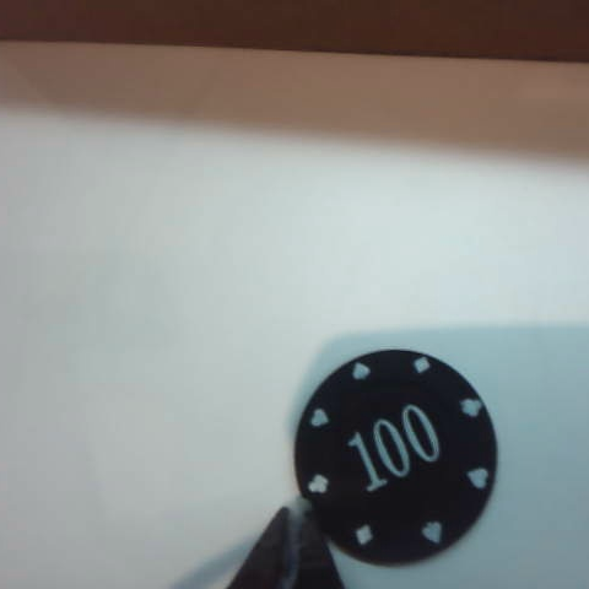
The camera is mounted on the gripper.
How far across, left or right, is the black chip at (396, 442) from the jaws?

I need to move sideways to line up with the black chip at (396, 442), and the move is 0.7 inches to the right.

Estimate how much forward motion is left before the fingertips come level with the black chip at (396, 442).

Looking down the gripper's axis, the fingertips are behind the black chip at (396, 442) by 0.4 inches.

